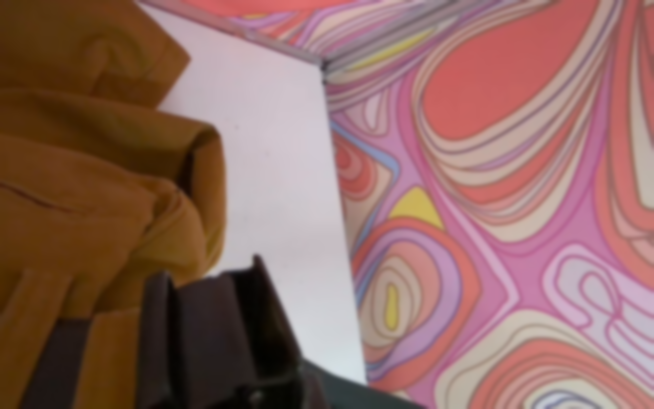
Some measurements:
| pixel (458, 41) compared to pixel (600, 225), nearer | pixel (600, 225) |
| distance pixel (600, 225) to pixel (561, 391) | 253 mm |
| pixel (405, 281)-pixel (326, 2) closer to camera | pixel (326, 2) |
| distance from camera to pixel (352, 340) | 728 mm |
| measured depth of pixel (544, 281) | 625 mm |
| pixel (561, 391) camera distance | 621 mm |
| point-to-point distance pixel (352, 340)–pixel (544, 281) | 344 mm |
